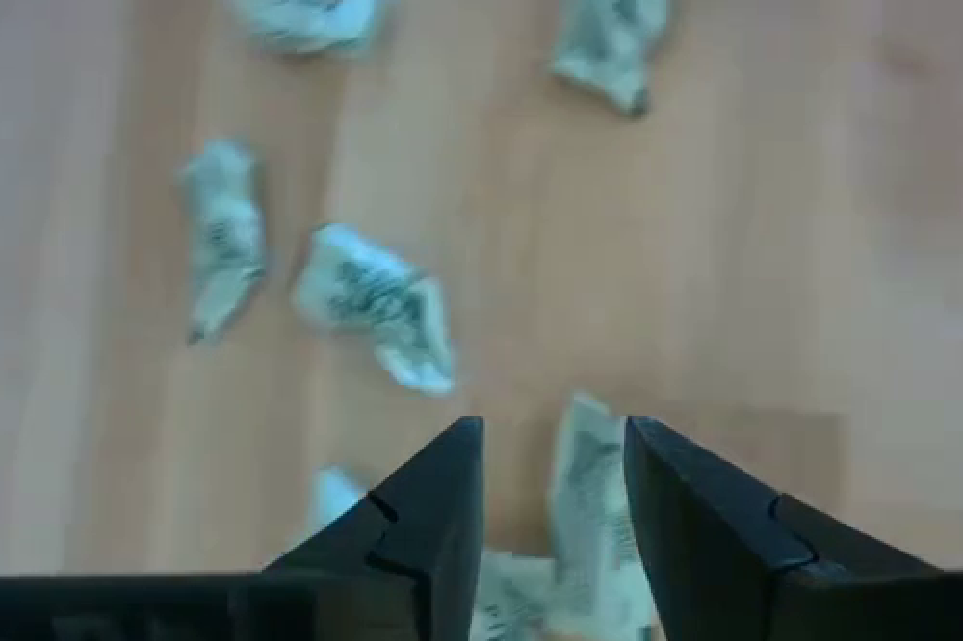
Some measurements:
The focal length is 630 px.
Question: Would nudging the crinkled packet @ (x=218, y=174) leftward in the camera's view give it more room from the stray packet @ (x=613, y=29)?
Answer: yes

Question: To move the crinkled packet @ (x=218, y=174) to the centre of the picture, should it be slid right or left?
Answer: right

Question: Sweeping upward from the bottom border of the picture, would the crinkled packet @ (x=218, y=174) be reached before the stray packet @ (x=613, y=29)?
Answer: yes

